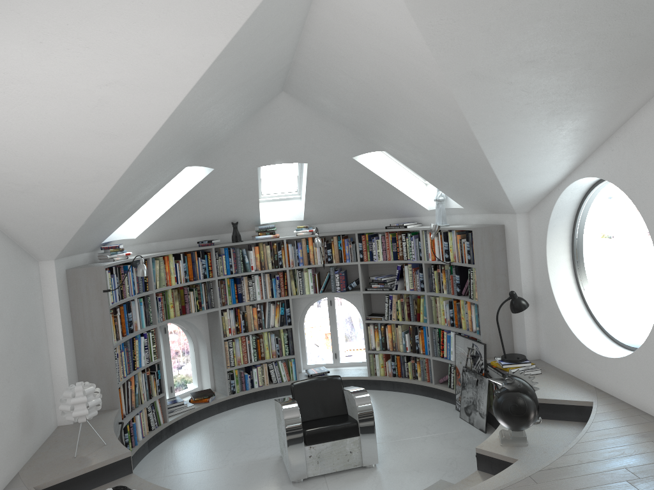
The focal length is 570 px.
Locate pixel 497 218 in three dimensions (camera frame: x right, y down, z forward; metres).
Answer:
(1.81, -0.10, 6.00)

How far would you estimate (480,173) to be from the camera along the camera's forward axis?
4797 millimetres

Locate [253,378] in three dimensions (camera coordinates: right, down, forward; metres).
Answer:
(-0.94, 1.93, 7.25)

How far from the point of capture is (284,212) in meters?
7.49

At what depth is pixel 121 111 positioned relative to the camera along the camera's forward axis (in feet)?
10.1

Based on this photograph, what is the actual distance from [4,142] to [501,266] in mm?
4596

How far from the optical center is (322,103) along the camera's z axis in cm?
517

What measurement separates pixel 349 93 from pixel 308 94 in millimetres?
762

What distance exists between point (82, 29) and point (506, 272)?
15.4 ft

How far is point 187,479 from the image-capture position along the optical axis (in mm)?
5279

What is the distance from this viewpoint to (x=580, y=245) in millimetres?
19339

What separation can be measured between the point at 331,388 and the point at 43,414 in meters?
2.56

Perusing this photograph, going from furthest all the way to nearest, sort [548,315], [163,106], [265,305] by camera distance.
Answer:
[265,305]
[548,315]
[163,106]

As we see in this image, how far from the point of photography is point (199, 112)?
3670mm

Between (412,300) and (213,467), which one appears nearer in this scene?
(213,467)

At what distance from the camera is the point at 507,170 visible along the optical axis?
4.58 metres

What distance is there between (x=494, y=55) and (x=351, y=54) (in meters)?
0.92

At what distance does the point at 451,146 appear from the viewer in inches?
176

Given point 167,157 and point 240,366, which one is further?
point 240,366

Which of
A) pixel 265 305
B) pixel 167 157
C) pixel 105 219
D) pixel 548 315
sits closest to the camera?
pixel 167 157

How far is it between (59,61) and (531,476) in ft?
11.3

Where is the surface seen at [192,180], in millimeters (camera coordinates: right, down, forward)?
(-1446, -515, 6090)

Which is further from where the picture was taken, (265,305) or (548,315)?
(265,305)
